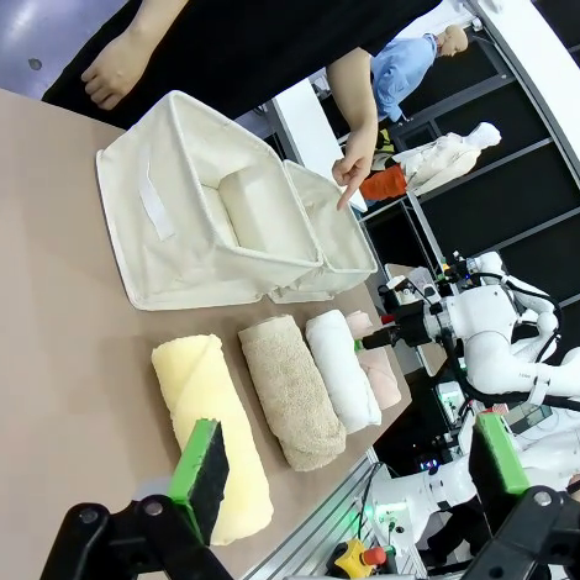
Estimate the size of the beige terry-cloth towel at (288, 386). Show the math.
Real size ≈ 20.4 cm
Edges: (260, 323), (323, 465)
Apparent size = √((323 - 260)² + (465 - 323)²) = 155 px
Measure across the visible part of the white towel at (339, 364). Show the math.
Real size ≈ 20.9 cm
Edges: (321, 315), (363, 427)
Apparent size = √((363 - 321)² + (427 - 315)²) = 120 px
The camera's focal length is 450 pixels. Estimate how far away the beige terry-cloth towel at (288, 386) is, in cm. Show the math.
Distance = focal length × real size / apparent size = 450 × 20.4 / 155 = 59.2 cm
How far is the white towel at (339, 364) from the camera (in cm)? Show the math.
Distance = focal length × real size / apparent size = 450 × 20.9 / 120 = 78.4 cm
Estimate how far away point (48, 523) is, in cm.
26.5
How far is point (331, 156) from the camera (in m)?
1.58
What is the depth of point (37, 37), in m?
1.33
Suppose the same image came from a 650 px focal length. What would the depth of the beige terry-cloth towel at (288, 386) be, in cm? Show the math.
Distance = focal length × real size / apparent size = 650 × 20.4 / 155 = 85.5 cm
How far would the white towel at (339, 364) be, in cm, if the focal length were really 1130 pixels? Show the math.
Distance = focal length × real size / apparent size = 1130 × 20.9 / 120 = 196.8 cm
